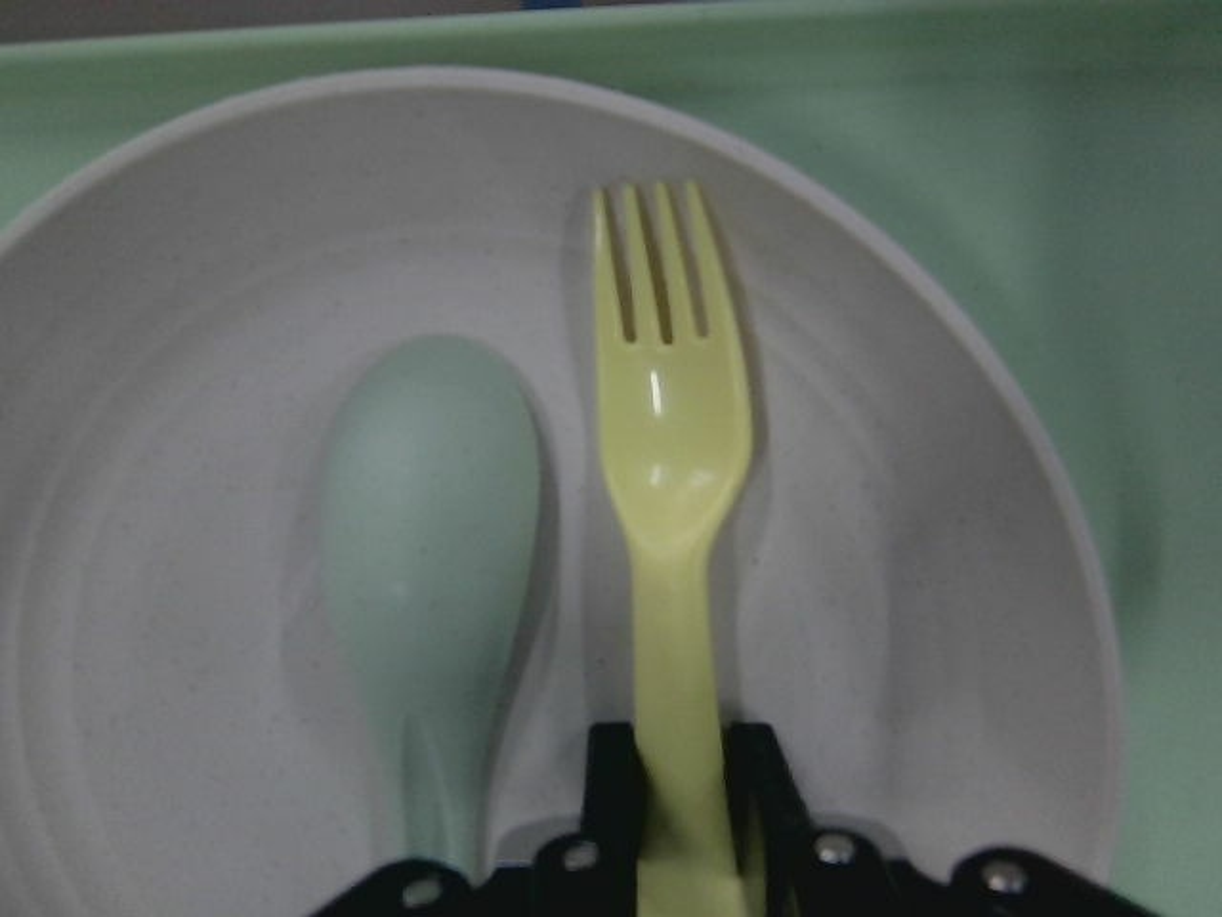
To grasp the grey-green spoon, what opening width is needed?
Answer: roughly 1.3 inches
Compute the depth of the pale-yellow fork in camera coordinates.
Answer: 5.5 inches.
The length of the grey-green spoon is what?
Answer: 3.2 inches, roughly.
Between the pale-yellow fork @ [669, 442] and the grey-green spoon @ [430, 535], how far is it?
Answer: It's about 1.6 inches.
